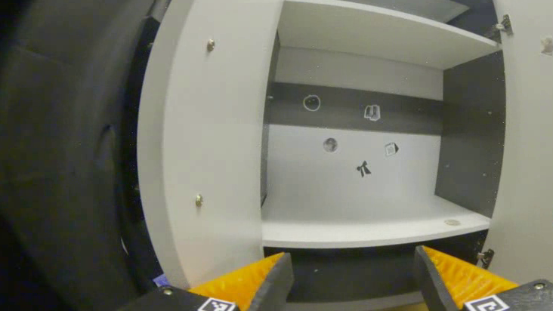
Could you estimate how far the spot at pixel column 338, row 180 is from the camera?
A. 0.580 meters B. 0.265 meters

A.

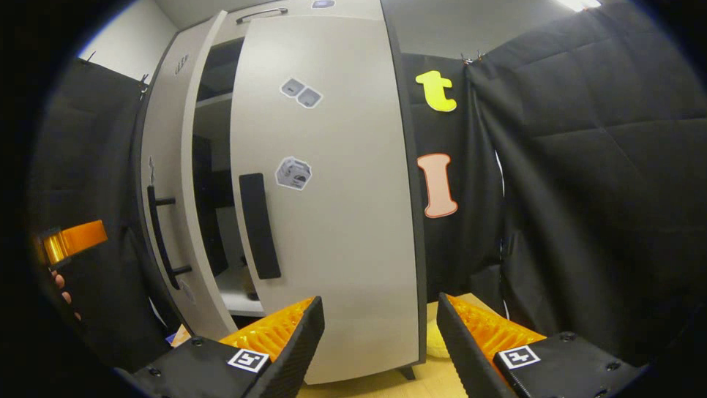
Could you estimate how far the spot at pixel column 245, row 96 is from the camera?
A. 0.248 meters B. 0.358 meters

A.

